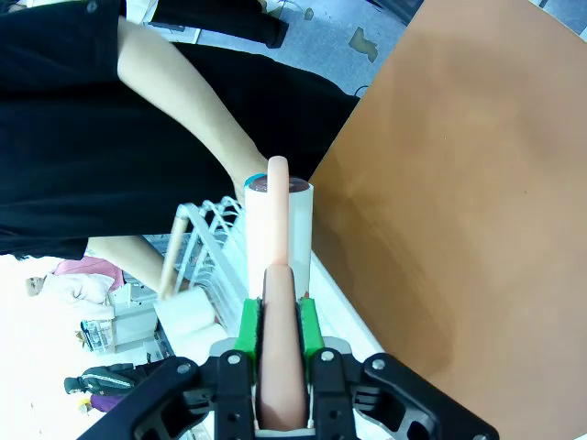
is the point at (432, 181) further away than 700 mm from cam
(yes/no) no
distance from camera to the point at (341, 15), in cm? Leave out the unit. 129
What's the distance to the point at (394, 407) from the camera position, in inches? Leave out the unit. 4
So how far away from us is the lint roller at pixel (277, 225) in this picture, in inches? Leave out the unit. 7
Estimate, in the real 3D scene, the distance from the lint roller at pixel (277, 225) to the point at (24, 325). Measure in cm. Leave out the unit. 468
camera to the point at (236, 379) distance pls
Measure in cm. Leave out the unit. 10
